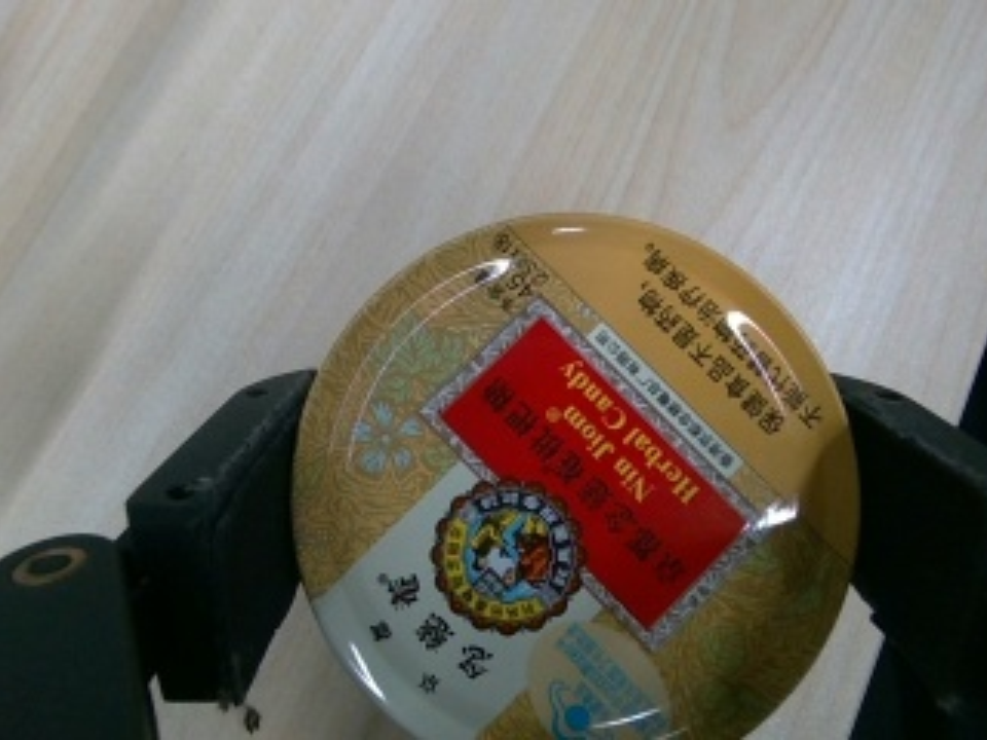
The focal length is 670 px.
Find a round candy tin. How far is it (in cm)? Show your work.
Location: (578, 470)
Opposite edges: (297, 477), (855, 477)
Span in pixels = 855 - 297 = 558 px
Real span ≈ 6.6 cm
Distance from the camera = focal length * real span / span in pixels = 670 * 6.6 / 558 = 7.9 cm
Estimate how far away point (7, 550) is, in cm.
12.8
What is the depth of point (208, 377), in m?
0.135
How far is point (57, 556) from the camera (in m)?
0.065
